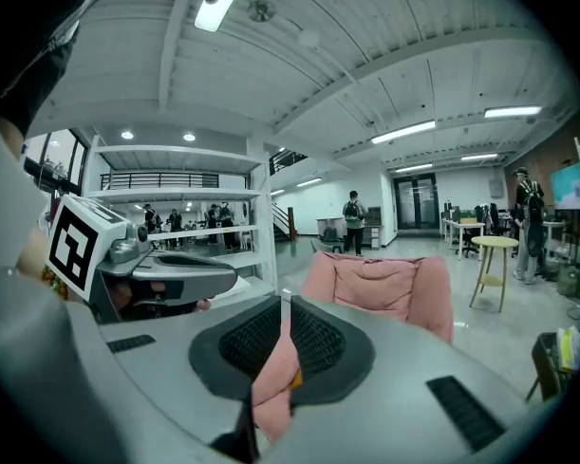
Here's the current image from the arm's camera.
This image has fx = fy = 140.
- Checking: how far is the armchair at (385, 284) from my camera right now?
[A] 0.4 feet
[B] 1.8 feet
[C] 0.9 feet
- [B]
- what is distance of the spot at (166, 287) to the camera
[A] 0.3 feet
[B] 0.5 feet
[C] 0.2 feet
[D] 0.1 feet
- [A]
- How far into the scene is the spot at (328, 259), counting from the camera?
[A] 1.3 feet
[B] 5.0 feet
[C] 2.5 feet
- [C]
